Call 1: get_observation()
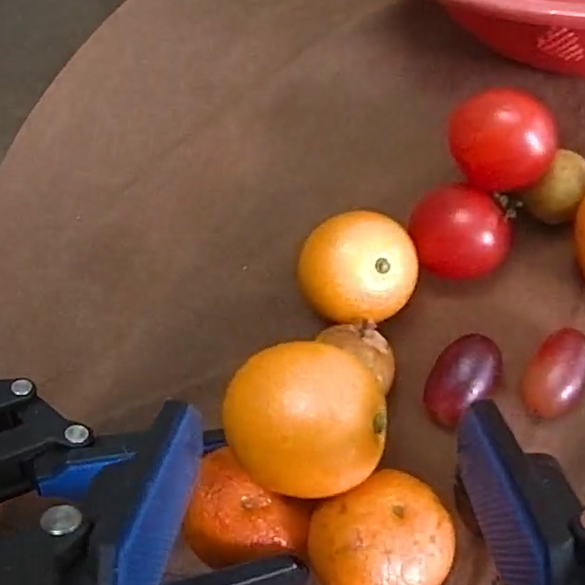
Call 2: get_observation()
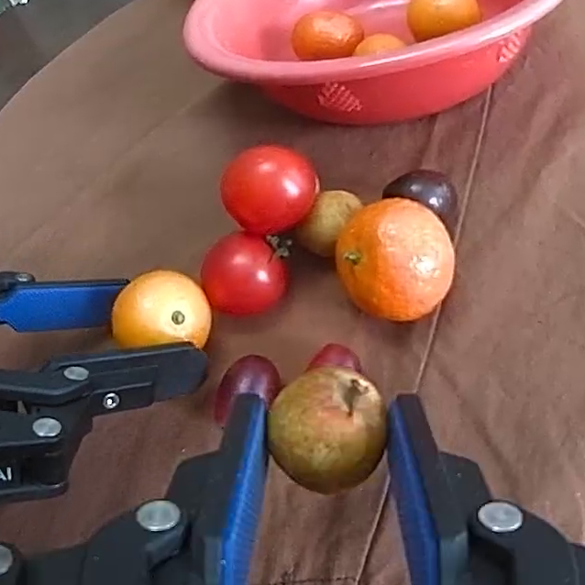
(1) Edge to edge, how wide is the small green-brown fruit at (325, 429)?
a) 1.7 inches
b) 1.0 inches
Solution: b
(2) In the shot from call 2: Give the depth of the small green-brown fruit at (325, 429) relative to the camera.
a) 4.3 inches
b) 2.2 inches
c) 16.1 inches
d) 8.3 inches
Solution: a
